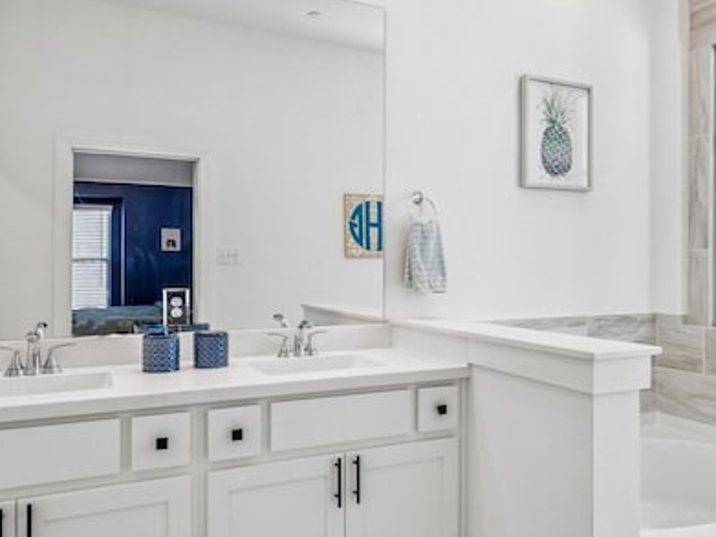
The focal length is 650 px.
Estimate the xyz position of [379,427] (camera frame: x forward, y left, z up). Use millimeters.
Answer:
(1978, -68, -492)

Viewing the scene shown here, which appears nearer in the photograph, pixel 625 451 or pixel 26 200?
pixel 625 451

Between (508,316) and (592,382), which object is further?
(508,316)

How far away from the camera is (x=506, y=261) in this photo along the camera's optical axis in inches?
112

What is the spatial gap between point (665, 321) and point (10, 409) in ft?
9.48

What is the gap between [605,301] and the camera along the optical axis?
10.2 ft

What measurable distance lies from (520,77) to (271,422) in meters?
1.91

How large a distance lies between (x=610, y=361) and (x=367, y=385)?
71 cm

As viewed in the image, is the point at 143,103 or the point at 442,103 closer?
the point at 143,103

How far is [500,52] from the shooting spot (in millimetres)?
2829

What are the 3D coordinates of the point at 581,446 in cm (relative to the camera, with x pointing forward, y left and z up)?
(165, -57, -46)

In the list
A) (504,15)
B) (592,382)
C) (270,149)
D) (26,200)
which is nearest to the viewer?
(592,382)

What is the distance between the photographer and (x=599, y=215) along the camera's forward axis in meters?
3.08

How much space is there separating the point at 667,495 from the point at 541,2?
7.47ft

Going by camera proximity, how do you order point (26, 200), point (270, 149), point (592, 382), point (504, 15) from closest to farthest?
point (592, 382) → point (26, 200) → point (270, 149) → point (504, 15)

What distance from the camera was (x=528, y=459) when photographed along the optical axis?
1845mm

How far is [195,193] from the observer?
224cm

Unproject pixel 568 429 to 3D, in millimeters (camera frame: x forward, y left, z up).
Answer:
(1694, -556, -426)

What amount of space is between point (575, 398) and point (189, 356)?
1266 millimetres

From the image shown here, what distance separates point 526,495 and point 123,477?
1116 mm

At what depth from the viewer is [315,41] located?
8.04 feet

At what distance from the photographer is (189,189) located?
224 centimetres

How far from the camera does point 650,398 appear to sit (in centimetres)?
324
